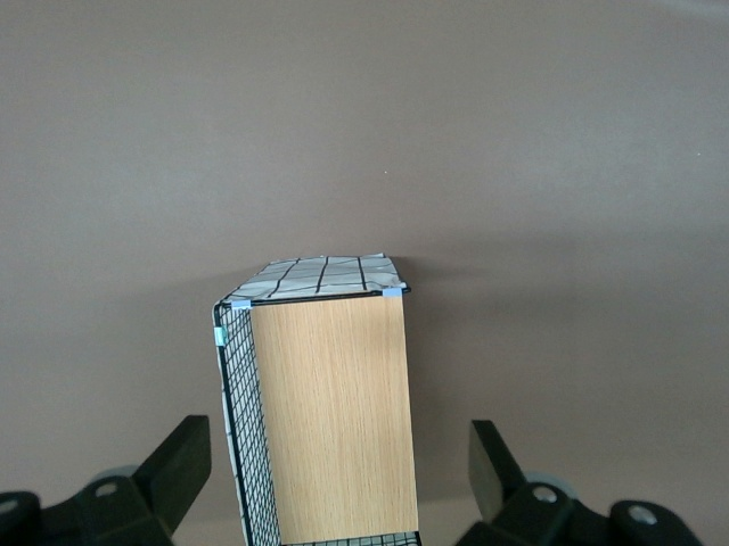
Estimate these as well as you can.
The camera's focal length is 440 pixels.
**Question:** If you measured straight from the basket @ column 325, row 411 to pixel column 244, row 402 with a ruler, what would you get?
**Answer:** That's roughly 0.075 metres.

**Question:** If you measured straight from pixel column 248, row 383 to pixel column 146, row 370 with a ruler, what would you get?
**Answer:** That's roughly 0.260 metres.

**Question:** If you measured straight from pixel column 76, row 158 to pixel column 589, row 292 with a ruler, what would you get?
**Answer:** That's roughly 0.652 metres.

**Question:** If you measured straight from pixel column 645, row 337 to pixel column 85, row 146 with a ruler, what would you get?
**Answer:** That's roughly 0.739 metres.

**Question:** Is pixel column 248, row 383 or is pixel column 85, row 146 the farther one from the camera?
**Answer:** Probably pixel column 85, row 146.

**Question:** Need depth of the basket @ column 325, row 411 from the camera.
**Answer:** It's about 0.399 metres away.

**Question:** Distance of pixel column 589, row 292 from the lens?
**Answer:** I'd estimate 0.563 metres.

